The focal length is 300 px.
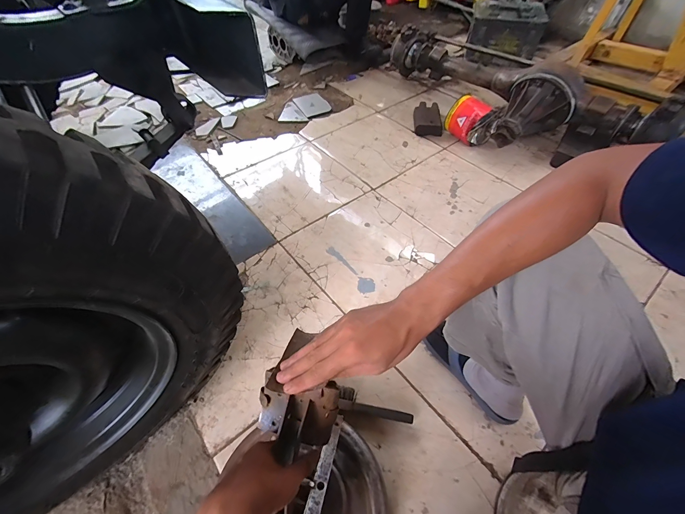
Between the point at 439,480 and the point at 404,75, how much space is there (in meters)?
1.859

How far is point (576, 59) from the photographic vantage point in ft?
4.496

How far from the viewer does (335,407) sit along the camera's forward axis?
360mm

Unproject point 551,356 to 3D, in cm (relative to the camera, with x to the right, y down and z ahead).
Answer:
(26.0, 12.4, 37.7)

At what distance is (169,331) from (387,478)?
0.474 m

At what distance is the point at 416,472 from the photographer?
1.891ft

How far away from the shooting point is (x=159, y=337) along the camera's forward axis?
45.1cm

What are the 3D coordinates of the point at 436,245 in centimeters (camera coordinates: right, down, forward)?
(29.6, -3.5, 95.5)

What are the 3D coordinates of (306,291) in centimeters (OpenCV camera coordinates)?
(-10.2, 9.7, 85.3)

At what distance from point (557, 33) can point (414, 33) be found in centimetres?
129.5

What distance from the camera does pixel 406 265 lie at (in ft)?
2.945

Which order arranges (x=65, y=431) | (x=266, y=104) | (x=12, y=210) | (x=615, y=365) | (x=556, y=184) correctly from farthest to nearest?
(x=266, y=104) → (x=65, y=431) → (x=615, y=365) → (x=556, y=184) → (x=12, y=210)

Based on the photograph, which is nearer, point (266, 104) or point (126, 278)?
point (126, 278)

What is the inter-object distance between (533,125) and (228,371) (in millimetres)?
1409

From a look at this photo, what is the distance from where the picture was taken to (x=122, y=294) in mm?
334

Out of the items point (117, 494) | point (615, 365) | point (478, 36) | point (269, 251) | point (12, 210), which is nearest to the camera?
point (12, 210)

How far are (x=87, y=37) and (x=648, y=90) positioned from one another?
179.1 cm

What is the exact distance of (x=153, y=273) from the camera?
349 millimetres

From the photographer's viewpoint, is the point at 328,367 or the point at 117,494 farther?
the point at 117,494

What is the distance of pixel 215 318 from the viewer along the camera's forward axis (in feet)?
1.631

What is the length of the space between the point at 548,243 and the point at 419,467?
0.503 meters

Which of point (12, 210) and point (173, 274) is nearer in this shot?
point (12, 210)

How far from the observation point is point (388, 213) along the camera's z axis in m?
1.050
